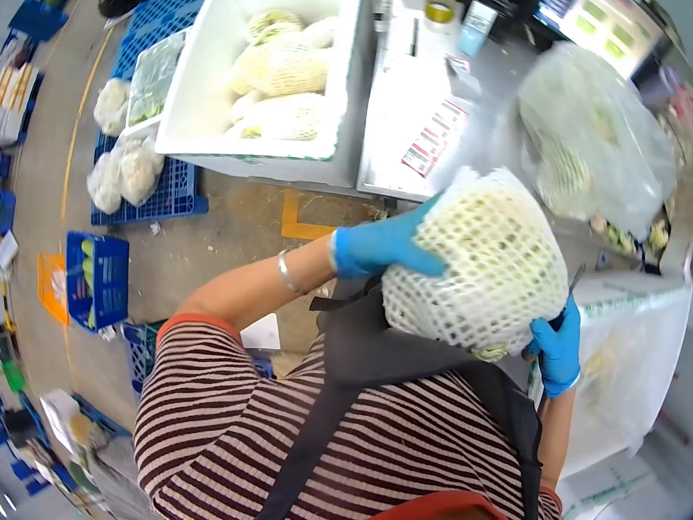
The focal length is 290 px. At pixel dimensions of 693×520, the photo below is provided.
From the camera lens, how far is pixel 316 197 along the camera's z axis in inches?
58.06

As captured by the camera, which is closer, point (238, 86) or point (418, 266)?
point (418, 266)

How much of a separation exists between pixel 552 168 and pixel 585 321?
35.7 cm

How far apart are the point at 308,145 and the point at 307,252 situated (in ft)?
0.837

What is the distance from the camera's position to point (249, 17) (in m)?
0.659

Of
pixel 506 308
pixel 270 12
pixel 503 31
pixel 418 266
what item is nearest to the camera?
pixel 506 308

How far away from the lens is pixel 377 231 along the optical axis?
12.94 inches

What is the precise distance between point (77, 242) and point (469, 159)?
2.265 metres

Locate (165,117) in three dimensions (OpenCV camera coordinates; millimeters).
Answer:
(-425, -335, 536)

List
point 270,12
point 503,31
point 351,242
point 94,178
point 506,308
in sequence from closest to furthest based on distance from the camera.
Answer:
point 506,308, point 351,242, point 503,31, point 270,12, point 94,178

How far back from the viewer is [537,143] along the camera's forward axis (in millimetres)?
544

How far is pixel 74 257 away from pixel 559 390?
2.505 m

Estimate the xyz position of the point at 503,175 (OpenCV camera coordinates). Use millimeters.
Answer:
(178, -93, 288)

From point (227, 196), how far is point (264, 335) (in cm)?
81.3

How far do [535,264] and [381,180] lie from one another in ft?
1.536

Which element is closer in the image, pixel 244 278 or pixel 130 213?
pixel 244 278

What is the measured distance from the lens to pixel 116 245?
5.070 feet

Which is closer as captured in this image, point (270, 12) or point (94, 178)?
point (270, 12)

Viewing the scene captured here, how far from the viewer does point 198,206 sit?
1.483m

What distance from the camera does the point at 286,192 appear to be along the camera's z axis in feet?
5.129

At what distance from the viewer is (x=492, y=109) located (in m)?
0.676

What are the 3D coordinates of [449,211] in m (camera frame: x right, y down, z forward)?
(0.108, -0.050, 0.291)

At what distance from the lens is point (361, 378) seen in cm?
20.9
